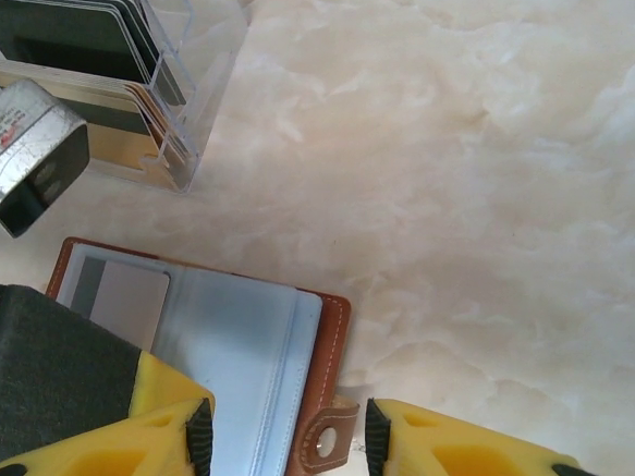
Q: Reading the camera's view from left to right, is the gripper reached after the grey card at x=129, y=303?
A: Yes
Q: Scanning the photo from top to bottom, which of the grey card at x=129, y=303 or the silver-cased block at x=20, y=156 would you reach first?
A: The silver-cased block
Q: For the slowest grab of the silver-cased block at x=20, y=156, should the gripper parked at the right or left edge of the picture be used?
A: Right
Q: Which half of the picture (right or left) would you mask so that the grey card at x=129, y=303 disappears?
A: Left
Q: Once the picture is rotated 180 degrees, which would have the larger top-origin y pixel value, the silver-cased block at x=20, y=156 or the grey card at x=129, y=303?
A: The silver-cased block
